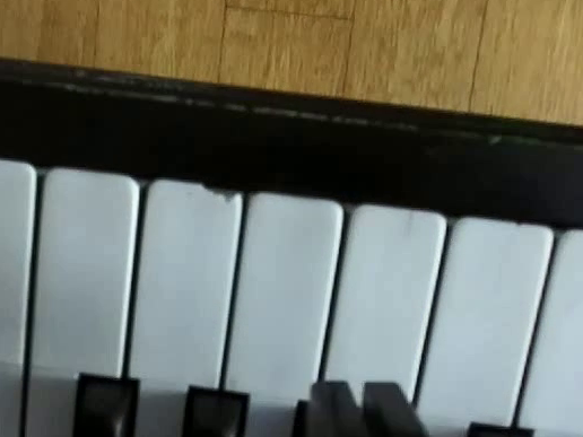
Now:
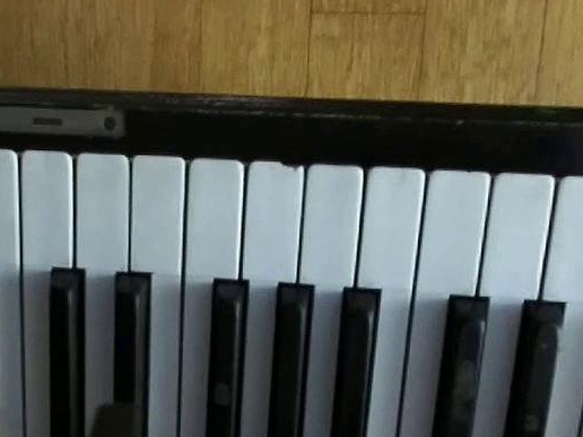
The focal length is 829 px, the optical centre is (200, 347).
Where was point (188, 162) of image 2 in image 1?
[41, 172]
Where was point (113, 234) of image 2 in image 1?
out of view
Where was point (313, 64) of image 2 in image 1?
[226, 65]
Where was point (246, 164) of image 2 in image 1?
[144, 183]
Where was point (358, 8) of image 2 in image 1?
[280, 6]
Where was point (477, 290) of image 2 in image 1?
[515, 418]
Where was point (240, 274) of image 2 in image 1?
[124, 369]
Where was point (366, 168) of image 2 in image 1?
[348, 206]
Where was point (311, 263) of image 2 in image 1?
[246, 357]
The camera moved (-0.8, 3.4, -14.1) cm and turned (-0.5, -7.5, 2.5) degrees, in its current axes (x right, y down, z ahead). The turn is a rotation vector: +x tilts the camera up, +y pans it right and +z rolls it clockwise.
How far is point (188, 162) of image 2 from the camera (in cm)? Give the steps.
Match in image 1: (41, 172)
Lens distortion: small
Corrected for the turn = (41, 172) rotated by (0.5, 7.5, -2.5) degrees = (144, 172)
Parallax in x = 144 − 188 = -44 px
Pixels from centre = 144 − 200 = -56 px
Depth = (focal length × move right − pixels from centre × move ahead) ÷ parallax = (829 × (-0.8) − (-56) × (-14.1)) ÷ (-44) = (-663.2 − 789.6) ÷ (-44) = -1452.8 ÷ (-44) = 33.0 cm
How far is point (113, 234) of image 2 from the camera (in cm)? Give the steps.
Match in image 1: out of view, so can't triangulate
Estimated depth ≈ 34.6 cm
